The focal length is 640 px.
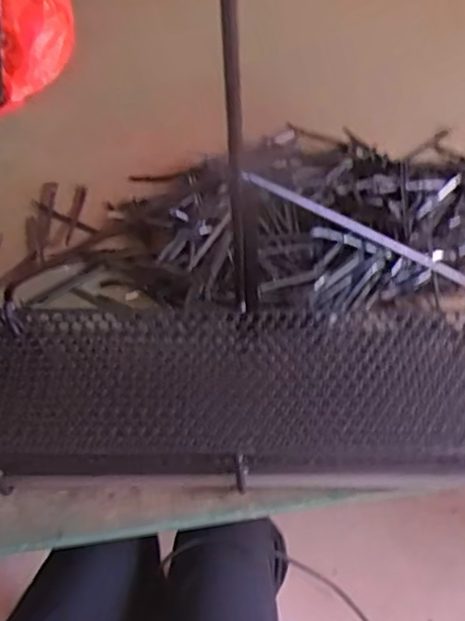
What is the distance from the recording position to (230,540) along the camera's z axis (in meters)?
0.57

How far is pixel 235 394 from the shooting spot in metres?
0.54

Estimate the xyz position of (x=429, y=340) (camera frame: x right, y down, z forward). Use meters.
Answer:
(0.175, 0.029, 0.559)

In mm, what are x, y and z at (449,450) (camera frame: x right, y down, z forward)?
(177, 115, 498)

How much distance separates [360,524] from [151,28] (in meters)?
0.85

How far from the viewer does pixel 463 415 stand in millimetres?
514

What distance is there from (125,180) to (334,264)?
26.4 cm

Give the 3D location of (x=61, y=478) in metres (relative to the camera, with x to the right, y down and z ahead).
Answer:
(-0.146, 0.147, 0.546)

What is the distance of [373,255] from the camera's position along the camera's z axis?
679 mm

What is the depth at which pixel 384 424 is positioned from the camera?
1.687ft

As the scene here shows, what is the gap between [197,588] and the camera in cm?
55.3

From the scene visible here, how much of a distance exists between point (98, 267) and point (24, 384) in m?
0.20

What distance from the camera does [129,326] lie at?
57.5cm

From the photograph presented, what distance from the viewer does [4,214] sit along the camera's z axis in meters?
0.76

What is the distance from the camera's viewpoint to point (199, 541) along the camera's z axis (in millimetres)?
580
